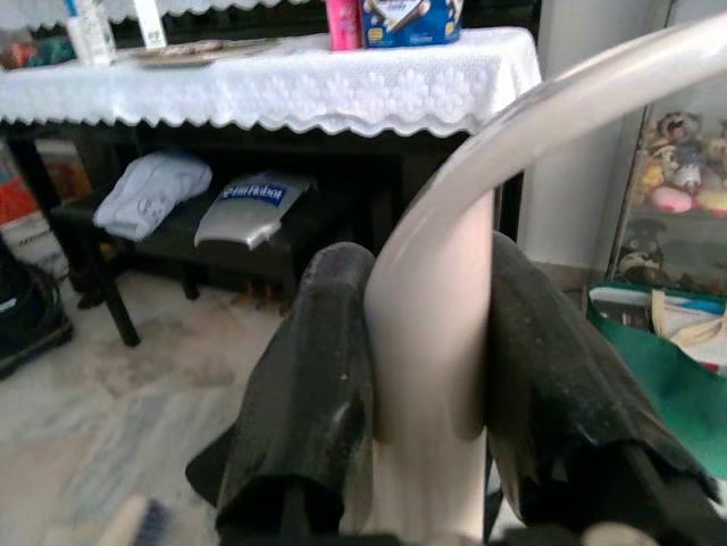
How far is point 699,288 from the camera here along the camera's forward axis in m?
1.046

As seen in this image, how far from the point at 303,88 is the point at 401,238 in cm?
72.1

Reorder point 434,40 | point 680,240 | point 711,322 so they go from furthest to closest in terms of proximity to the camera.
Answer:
point 680,240 > point 711,322 > point 434,40

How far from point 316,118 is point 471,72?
253 mm

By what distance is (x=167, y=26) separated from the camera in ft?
3.580

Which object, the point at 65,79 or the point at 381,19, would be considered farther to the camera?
the point at 65,79

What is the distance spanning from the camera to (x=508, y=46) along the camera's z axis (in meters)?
0.623

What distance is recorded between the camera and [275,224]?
2.795 ft

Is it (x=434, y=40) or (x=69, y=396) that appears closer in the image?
(x=434, y=40)

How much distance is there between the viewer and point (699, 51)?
6.2 centimetres

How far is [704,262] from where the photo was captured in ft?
3.379

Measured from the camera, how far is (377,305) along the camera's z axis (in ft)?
0.222

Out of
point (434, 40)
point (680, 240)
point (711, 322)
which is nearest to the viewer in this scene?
point (434, 40)

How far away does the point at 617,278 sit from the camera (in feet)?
3.533

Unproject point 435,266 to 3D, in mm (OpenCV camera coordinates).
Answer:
(9, 0, 62)

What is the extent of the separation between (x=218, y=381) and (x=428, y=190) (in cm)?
118.7

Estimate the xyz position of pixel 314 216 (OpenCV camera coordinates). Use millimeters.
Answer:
(-105, -96, 892)

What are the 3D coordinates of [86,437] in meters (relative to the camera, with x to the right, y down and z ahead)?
(-0.638, 0.387, 1.026)

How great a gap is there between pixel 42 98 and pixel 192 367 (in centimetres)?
70.5

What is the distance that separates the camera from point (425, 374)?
0.069 meters

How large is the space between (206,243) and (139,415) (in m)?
0.514

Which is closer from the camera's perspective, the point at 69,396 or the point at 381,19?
the point at 381,19

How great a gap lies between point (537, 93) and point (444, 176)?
0.068 ft
